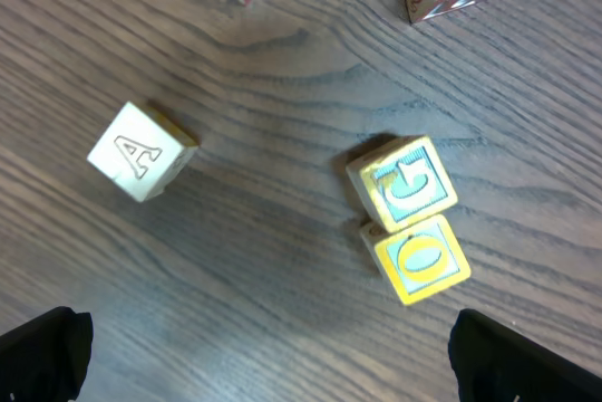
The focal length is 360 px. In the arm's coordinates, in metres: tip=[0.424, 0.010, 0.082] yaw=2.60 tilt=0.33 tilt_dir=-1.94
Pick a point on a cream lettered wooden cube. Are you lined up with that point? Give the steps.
Cream lettered wooden cube: pixel (141, 151)
Spot straight below the gripper: (264, 247)
Error right in the image ≈ -0.050 m
Error up in the image ≈ 0.046 m
Image right, in the arm's axes = (cos(yaw), sin(yaw)) = (cos(2.60), sin(2.60)) = (-0.857, 0.516)
Image up, in the arm's axes = (-sin(yaw), cos(yaw)) = (-0.516, -0.857)
Move = error right · image right + error up · image up = -0.050 · (-0.857, 0.516) + 0.046 · (-0.516, -0.857) = (0.019, -0.065) m
New position = tip + move = (0.424, 0.010) + (0.019, -0.065) = (0.443, -0.055) m
Distance to move = √(0.019² + (-0.065)²) = 0.068 m
Lined up (within 0.02 m)? 0.068 ≥ 0.02, so no
